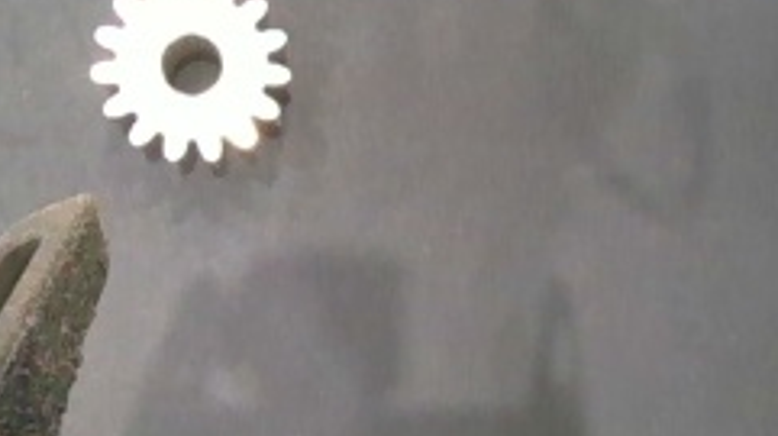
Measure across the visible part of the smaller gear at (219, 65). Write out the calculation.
True size ≈ 4.4 cm
Endpoints: (112, 58), (286, 70)
Size in pixels = √((286 - 112)² + (70 - 58)²) = 174 px
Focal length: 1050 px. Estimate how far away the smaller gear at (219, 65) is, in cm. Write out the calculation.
Depth = focal length × true size / size in pixels = 1050 × 4.4 / 174 = 26.6 cm
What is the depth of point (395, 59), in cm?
30.7
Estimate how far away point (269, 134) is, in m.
0.301
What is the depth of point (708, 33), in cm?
31.8
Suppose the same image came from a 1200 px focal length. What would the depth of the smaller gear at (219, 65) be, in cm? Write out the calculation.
Depth = focal length × true size / size in pixels = 1200 × 4.4 / 174 = 30.3 cm
